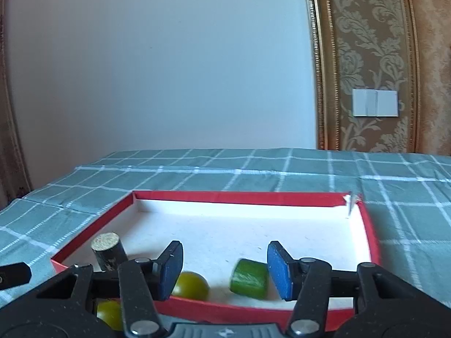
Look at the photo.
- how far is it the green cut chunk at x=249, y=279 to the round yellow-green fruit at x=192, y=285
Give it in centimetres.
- Just about 4.6 cm.
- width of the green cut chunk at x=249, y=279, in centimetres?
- Roughly 3.2 cm.
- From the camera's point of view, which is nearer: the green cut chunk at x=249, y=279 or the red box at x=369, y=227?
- Pretty sure it's the green cut chunk.
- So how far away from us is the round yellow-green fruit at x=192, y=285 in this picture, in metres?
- 0.204 m or so.
